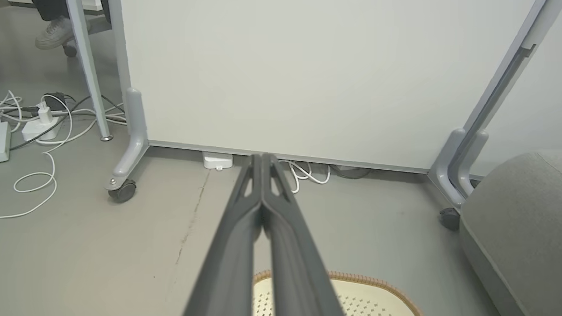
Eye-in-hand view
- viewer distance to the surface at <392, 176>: 957 millimetres
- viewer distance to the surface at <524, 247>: 495 millimetres
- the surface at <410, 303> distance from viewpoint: 421 millimetres
